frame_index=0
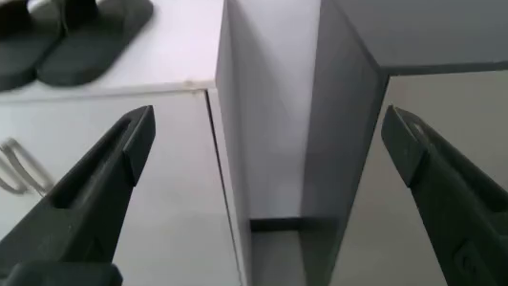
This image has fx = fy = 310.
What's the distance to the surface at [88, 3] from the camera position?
15 in.
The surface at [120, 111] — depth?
12 in.
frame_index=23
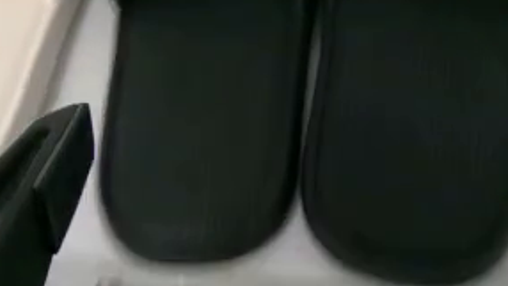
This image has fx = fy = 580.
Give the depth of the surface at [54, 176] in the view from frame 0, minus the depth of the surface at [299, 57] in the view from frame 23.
4 in.
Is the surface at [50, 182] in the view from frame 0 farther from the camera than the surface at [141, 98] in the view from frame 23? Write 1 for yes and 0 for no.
1
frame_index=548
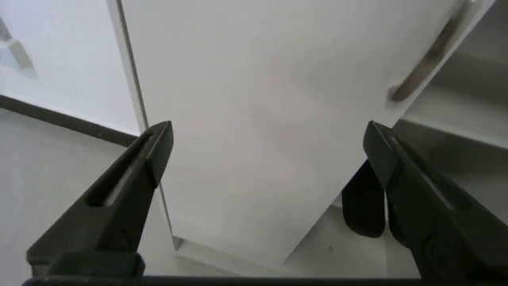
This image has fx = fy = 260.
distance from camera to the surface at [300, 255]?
21 in.
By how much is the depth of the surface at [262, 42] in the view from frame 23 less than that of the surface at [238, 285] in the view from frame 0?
13 in.
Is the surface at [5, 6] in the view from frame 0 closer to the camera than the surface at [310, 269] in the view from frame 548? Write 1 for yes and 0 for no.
1
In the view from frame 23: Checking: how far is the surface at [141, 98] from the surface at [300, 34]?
3 in.
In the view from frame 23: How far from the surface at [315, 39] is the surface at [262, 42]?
1 in.
